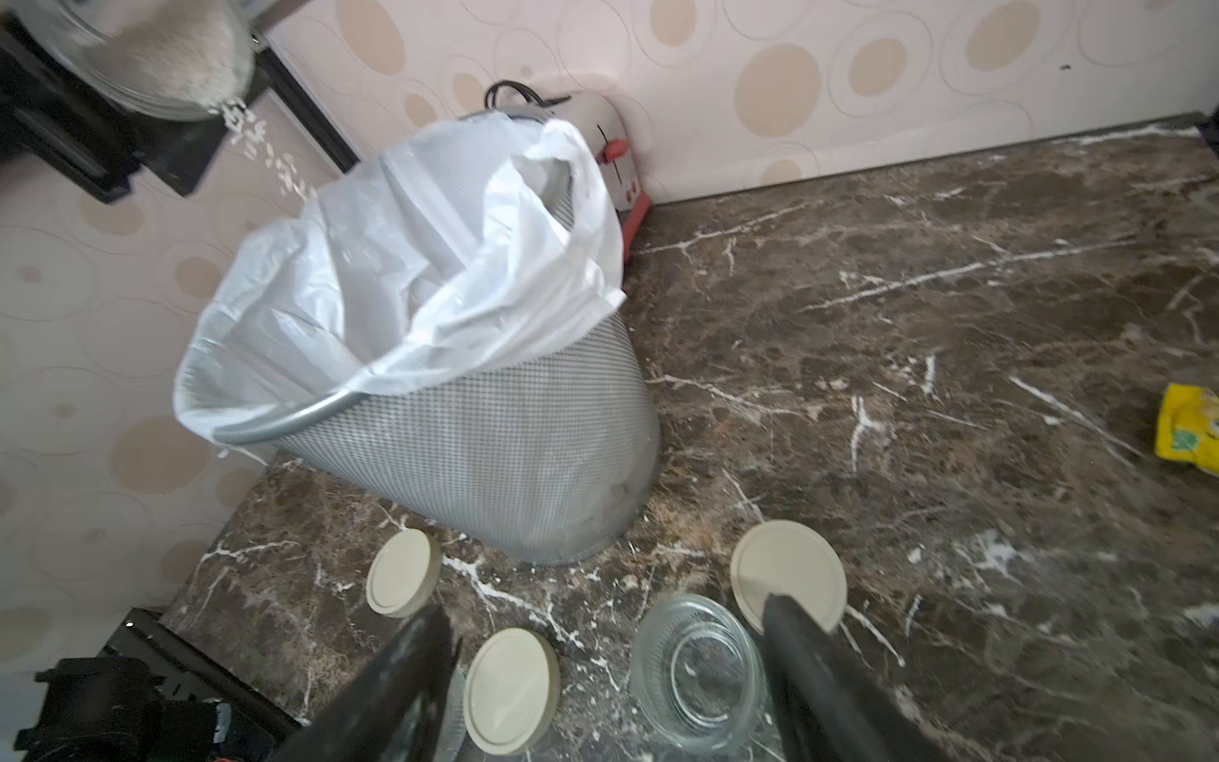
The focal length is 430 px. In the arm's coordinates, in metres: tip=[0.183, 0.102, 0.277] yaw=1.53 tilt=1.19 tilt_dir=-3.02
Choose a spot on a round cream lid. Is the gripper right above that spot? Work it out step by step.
Round cream lid: pixel (785, 562)
Spot straight below the gripper: (748, 706)
Offset right in the picture ≈ 0.038 m
Offset up in the picture ≈ 0.084 m
Picture right, in the arm's axes = (cos(yaw), sin(yaw)) = (cos(1.53), sin(1.53)) = (0.041, 0.999)
Picture up, in the arm's axes = (-sin(yaw), cos(yaw)) = (-0.999, 0.041)
Move = offset right * picture right + offset up * picture up = 0.038 * (0.041, 0.999) + 0.084 * (-0.999, 0.041) = (-0.082, 0.041) m
Goal = tip + move = (0.183, 0.102) + (-0.082, 0.041) = (0.101, 0.143) m
Length of the move = sqrt((-0.082)^2 + 0.041^2) = 0.092 m
Lined up (within 0.02 m)? 0.092 >= 0.02, so no
